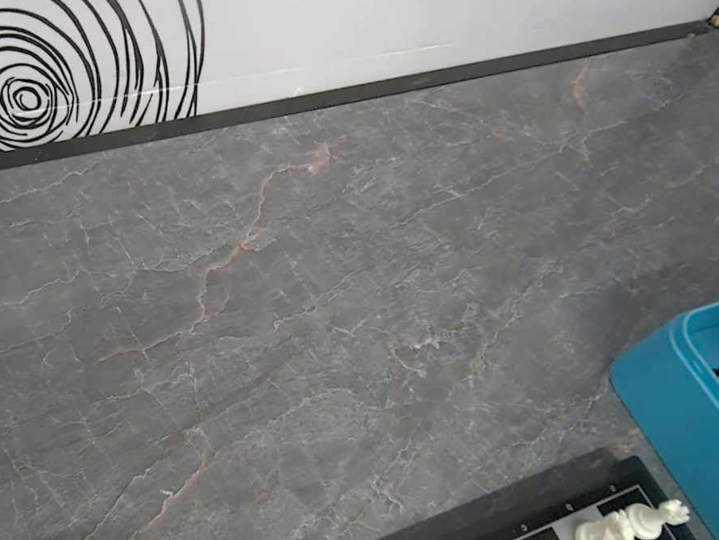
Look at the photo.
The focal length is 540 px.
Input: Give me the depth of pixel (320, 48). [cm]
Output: 51.5 cm
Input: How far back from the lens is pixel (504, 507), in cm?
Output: 34.4 cm
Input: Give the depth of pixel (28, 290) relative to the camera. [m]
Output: 0.323 m
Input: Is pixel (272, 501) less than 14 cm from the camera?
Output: no
